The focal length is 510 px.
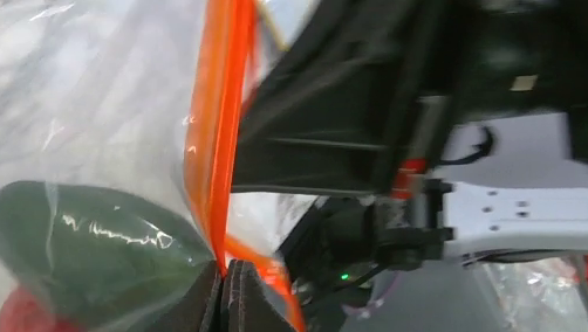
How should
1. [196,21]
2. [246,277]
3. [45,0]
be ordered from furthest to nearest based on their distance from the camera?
[196,21], [45,0], [246,277]

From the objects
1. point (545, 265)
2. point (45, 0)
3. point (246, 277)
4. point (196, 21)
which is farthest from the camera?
point (545, 265)

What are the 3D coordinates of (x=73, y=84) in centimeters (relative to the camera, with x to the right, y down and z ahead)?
(-17.6, -6.5, 39.6)

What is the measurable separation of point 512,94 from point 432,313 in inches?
22.70

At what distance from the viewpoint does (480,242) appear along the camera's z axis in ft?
1.58

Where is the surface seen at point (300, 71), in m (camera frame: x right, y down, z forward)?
(0.002, -0.038, 0.209)

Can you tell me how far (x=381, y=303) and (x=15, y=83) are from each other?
0.49 metres

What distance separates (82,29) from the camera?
0.41 meters

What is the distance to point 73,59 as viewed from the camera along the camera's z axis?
401 mm

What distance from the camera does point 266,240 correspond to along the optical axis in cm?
52.1

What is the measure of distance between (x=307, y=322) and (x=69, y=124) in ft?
1.03

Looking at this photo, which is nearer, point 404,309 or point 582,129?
point 582,129

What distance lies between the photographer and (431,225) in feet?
1.61

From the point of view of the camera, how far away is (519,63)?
226 millimetres

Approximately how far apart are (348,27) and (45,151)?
0.879 feet

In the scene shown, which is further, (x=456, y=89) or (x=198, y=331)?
(x=456, y=89)

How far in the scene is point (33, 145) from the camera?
36.0 cm

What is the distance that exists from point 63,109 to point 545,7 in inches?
12.81

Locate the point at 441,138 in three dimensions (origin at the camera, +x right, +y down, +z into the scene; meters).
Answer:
(0.059, -0.011, 0.214)

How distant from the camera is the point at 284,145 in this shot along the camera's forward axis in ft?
0.69

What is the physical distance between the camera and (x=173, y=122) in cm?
46.4

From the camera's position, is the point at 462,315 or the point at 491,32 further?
the point at 462,315

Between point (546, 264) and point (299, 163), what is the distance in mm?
877
